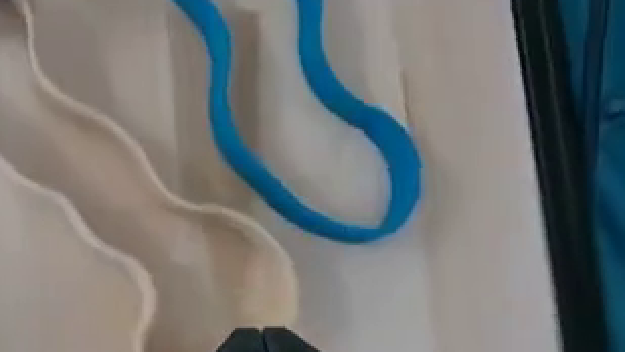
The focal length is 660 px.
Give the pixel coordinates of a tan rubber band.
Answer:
(41, 120)

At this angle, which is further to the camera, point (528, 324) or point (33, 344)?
point (528, 324)

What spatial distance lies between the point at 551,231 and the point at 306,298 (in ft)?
0.323

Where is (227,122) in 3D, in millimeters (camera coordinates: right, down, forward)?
(-27, -16, 205)

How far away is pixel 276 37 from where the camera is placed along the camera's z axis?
22.3cm

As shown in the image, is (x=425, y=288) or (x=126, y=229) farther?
(x=425, y=288)

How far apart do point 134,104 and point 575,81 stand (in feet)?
0.544

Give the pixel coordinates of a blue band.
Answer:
[284, 59]

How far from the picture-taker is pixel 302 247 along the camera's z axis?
0.695ft

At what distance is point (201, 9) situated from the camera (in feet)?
0.687

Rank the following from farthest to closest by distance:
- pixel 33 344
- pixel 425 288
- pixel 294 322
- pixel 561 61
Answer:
pixel 561 61
pixel 425 288
pixel 294 322
pixel 33 344

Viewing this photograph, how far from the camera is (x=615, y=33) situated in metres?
0.278

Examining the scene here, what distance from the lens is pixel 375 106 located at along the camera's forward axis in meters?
0.223

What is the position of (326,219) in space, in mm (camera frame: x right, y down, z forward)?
(4, 14, 208)

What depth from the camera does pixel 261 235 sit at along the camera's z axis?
0.673ft

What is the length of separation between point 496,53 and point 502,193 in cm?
5.1

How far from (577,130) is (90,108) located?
7.00 inches

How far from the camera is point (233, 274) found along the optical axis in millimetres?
201

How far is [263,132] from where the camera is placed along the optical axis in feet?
0.703
